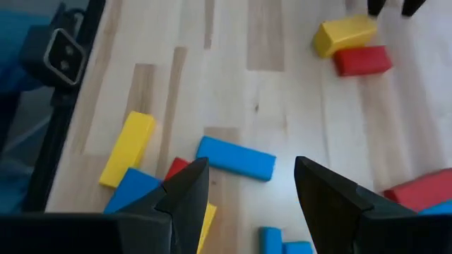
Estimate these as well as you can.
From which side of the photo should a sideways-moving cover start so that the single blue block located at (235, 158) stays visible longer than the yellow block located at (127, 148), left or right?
left
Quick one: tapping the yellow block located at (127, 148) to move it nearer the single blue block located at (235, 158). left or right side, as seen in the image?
left
